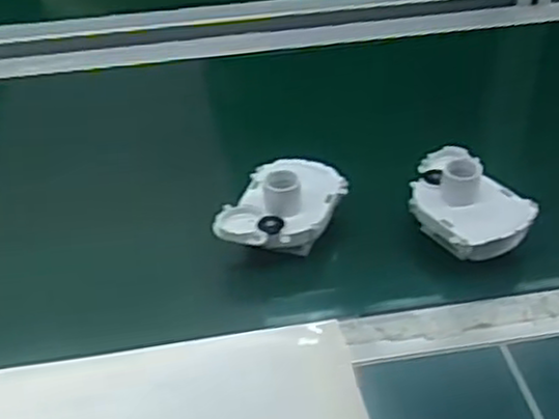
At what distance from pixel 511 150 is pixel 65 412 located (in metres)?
0.699

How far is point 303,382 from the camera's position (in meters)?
0.467

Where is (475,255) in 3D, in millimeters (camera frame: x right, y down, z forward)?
(136, 33, 531)

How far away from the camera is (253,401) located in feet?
1.499

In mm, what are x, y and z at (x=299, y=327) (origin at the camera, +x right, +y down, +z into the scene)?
(13, 79, 508)

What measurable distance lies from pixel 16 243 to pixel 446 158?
0.334m

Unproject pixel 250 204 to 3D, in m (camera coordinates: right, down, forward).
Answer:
(-0.021, -0.002, 0.561)

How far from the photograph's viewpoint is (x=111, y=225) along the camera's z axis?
616mm

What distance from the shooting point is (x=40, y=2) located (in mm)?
1183

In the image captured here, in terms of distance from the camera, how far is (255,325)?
51.3 cm

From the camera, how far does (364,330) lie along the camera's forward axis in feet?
1.639

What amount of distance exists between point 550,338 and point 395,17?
1.577 ft

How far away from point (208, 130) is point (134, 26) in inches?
8.19

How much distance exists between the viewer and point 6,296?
56.2 cm

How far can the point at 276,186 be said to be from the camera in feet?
1.825

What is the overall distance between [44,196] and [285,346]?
0.886 ft

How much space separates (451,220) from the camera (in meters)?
0.542

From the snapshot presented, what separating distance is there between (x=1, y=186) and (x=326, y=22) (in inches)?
15.25
